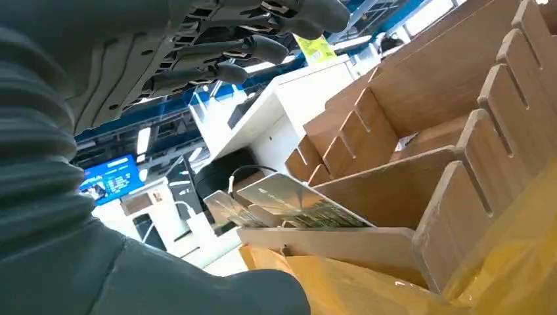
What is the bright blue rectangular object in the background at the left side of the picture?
A display screen
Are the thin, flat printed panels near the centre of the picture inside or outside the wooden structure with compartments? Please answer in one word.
Inside
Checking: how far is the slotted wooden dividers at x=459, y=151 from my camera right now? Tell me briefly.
90 millimetres, roughly.
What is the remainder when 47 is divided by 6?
The remainder is 5
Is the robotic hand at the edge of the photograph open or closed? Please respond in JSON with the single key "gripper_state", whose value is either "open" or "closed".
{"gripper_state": "open"}
